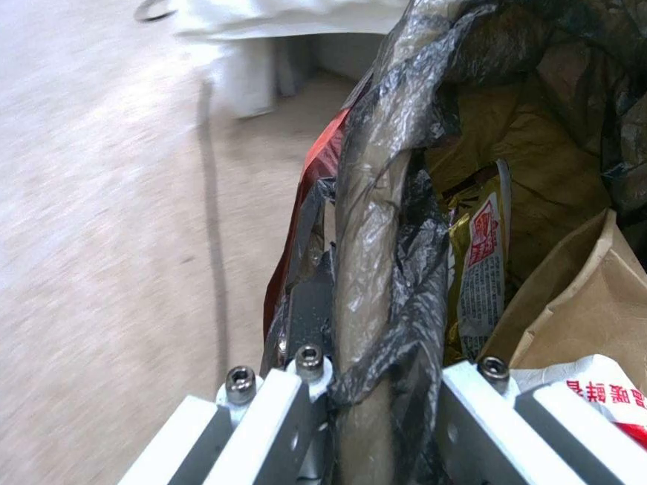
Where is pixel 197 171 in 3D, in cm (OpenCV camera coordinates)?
(-21.5, -9.1, 61.8)

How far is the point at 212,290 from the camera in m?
0.491

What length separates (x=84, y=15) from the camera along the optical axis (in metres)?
0.984

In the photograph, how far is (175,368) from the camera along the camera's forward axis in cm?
43.6

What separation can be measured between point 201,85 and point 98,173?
0.245m

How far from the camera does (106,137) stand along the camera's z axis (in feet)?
2.243

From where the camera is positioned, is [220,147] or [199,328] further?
[220,147]

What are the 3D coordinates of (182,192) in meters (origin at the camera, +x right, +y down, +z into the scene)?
(-0.232, -0.061, 0.594)

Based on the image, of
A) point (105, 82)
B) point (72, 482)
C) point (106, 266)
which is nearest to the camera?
point (72, 482)

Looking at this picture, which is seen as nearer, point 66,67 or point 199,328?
point 199,328

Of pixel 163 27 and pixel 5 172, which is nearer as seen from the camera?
pixel 5 172

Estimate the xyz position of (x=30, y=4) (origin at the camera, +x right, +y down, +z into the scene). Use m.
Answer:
(-0.860, -0.526, 1.044)

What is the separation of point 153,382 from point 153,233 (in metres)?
0.192

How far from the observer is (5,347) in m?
0.455

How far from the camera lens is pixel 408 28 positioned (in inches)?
5.07

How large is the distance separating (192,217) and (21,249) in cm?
26.4

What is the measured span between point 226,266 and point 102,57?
0.630 metres

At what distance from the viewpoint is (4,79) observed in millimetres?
824

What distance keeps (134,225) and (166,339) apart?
0.181 meters

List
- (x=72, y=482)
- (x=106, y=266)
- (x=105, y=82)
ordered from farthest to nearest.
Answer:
(x=105, y=82), (x=106, y=266), (x=72, y=482)

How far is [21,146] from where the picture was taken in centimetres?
68.3

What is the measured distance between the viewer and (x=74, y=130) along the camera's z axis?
704 mm

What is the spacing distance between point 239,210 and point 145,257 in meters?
0.145
